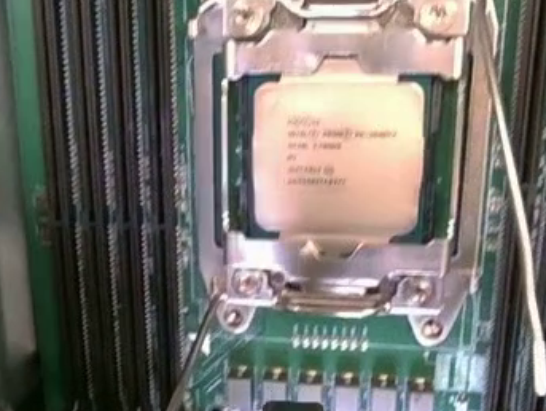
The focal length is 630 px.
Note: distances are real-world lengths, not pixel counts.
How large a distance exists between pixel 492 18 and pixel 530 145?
0.032 metres

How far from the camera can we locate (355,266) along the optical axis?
167 millimetres

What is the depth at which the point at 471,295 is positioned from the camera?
17.1cm

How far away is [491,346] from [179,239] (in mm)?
92

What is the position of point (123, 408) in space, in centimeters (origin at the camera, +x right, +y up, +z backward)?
(-4.6, -6.2, -18.7)

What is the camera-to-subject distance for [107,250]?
18.0cm

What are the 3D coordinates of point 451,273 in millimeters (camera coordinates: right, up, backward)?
(48, -18, -169)

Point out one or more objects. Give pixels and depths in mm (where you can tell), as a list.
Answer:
- cpu (333, 155): 161 mm
- thin wire lever (524, 258)

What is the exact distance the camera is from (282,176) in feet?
0.538

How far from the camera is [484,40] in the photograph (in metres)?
0.155

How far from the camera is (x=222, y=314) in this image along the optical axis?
17.9 centimetres

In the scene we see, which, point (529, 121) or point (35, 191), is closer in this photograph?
point (529, 121)

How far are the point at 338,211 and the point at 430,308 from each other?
0.037 metres

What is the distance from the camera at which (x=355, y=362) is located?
179mm

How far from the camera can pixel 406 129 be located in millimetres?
158

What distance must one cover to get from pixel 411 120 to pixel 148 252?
0.267ft
